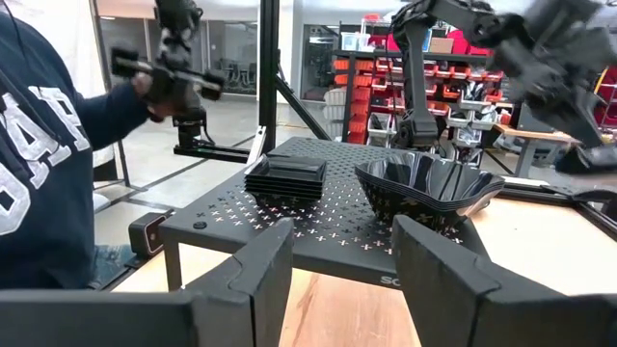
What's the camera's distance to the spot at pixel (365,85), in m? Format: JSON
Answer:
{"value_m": 2.800}
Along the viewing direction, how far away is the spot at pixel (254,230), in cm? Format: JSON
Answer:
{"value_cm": 22.6}
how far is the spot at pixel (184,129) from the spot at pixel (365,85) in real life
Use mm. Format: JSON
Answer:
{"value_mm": 2225}
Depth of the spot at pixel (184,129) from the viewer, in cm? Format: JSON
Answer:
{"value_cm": 85.6}
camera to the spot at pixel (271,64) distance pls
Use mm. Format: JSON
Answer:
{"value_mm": 743}
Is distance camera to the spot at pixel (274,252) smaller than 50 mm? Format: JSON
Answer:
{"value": false}
